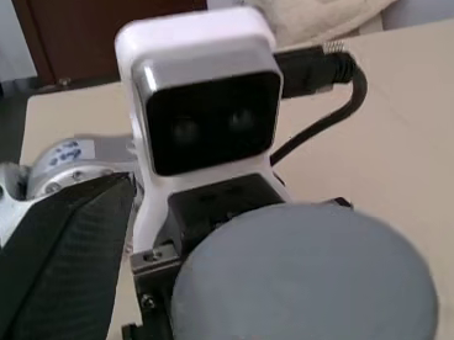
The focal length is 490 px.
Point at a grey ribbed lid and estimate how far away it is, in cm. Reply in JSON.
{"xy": [289, 280], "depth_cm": 7.8}
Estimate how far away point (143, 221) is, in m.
0.172
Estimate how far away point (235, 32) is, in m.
0.140
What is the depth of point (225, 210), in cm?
15.3
